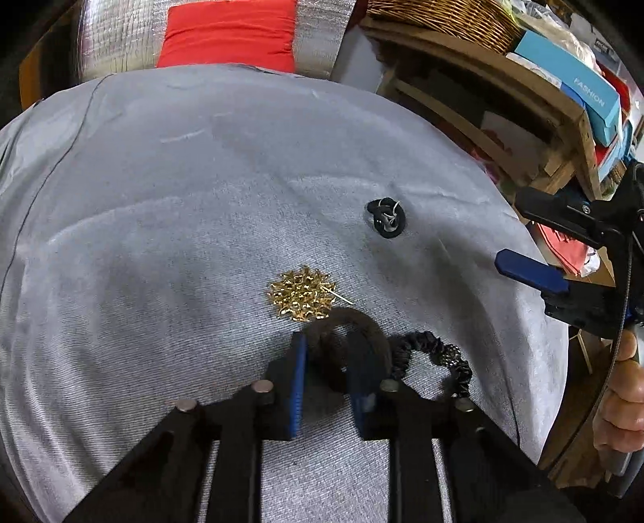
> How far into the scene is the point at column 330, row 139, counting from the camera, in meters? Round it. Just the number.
0.26
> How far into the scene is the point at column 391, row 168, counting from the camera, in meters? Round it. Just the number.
0.25
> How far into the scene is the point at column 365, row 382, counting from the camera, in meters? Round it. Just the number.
0.08
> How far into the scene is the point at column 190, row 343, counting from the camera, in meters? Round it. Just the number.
0.11
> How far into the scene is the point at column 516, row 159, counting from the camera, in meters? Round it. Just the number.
0.48
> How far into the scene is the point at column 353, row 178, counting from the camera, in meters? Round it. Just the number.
0.22
